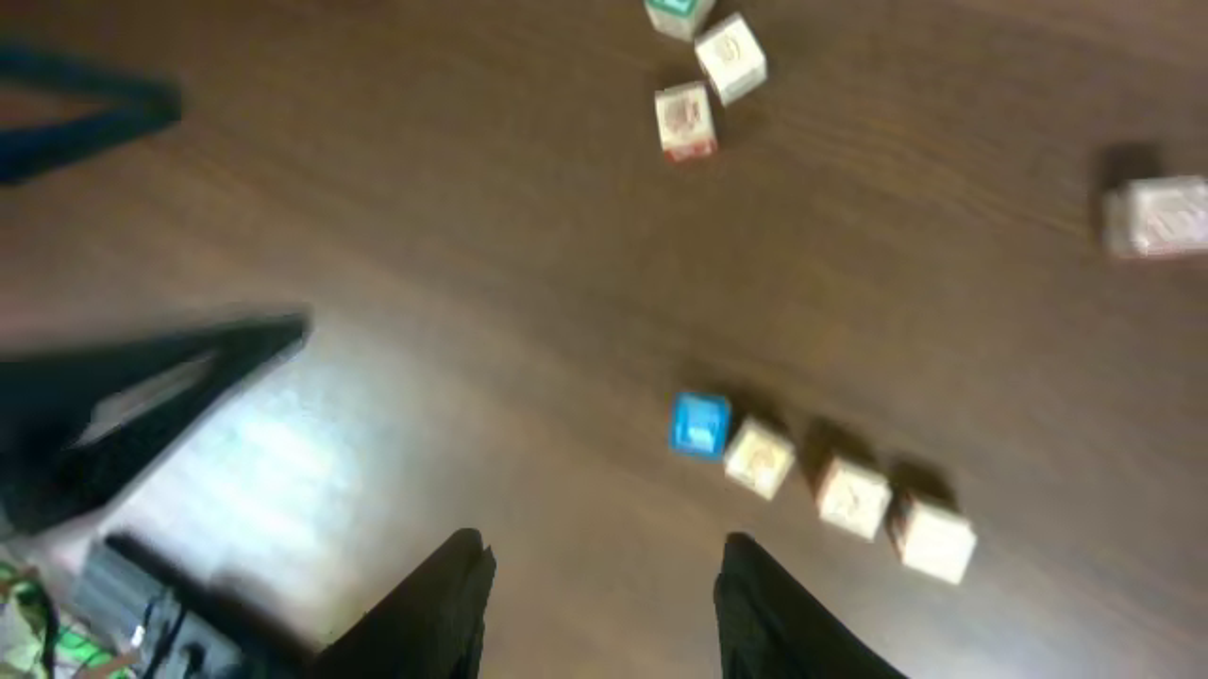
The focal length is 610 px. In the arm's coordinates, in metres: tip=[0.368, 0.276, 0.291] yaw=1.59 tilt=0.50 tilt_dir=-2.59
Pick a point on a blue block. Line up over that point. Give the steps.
Blue block: at (703, 425)
Spot straight below the gripper: (727, 391)
Error right in the picture ≈ -0.010 m
Error up in the picture ≈ -0.016 m
Picture right, in the arm's axes = (cos(yaw), sin(yaw)) = (cos(1.59), sin(1.59)) = (-0.019, 1.000)
Picture up, in the arm's axes = (-sin(yaw), cos(yaw)) = (-1.000, -0.019)
Move = error right × picture right + error up × picture up = -0.010 × (-0.019, 1.000) + (-0.016) × (-1.000, -0.019) = (0.016, -0.010) m
New position = tip + move = (0.368, 0.276) + (0.016, -0.010) = (0.384, 0.266) m
Distance to move = √(0.016² + (-0.010)²) = 0.019 m
Lined up before the move (within 0.02 m)? 0.019 < 0.02, so yes
